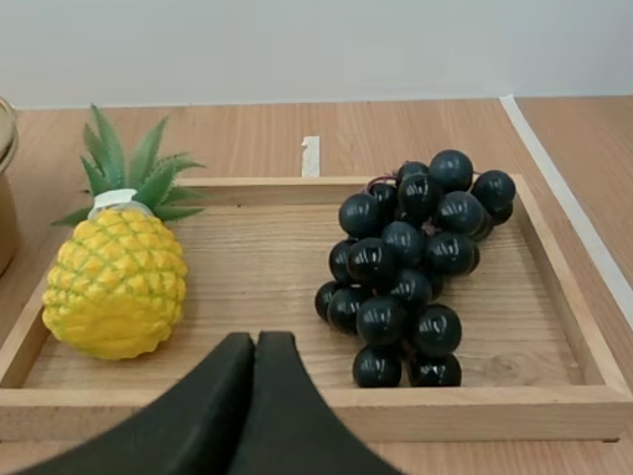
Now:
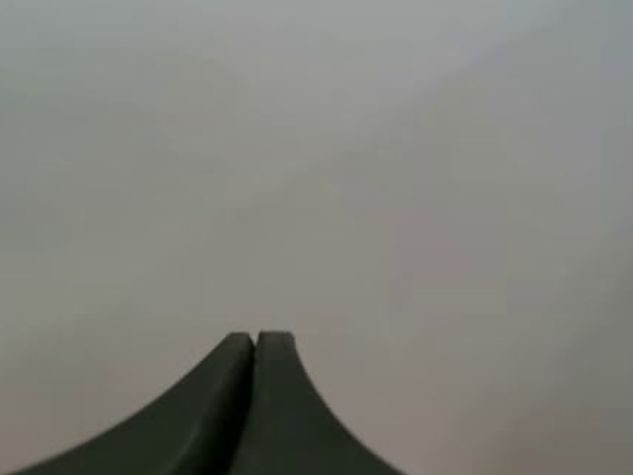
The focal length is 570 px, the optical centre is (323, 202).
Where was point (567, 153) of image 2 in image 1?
out of view
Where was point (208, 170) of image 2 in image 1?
out of view
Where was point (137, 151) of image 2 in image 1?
out of view
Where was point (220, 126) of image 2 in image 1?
out of view
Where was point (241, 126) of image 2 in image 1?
out of view
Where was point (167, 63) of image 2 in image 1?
out of view
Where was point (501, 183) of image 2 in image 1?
out of view
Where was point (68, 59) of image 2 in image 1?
out of view
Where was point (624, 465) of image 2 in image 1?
out of view
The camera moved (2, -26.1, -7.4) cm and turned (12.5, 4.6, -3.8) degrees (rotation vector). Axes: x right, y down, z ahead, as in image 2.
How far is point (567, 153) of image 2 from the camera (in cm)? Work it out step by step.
Match in image 1: out of view, so can't triangulate
Depth ≈ 42.4 cm
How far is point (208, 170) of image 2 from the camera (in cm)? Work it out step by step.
Match in image 1: out of view, so can't triangulate
Depth ≈ 41.9 cm
